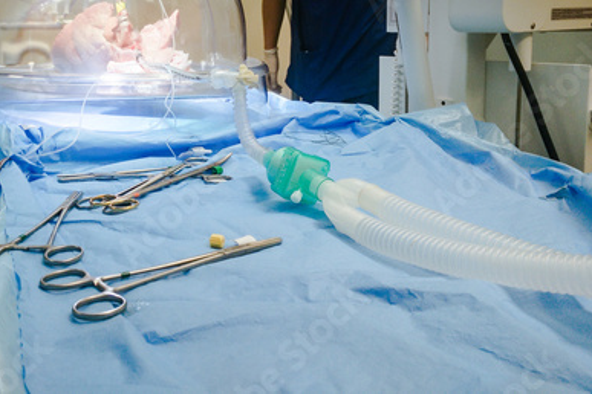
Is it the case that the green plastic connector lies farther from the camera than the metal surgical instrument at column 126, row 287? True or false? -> true
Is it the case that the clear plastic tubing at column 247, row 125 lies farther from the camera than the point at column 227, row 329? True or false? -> true
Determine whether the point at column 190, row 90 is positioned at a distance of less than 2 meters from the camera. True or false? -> true
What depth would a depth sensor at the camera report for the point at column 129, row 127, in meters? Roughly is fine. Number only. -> 1.13
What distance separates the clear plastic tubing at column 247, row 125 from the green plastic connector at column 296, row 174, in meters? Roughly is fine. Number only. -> 0.19
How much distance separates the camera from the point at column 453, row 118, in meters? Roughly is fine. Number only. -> 1.02
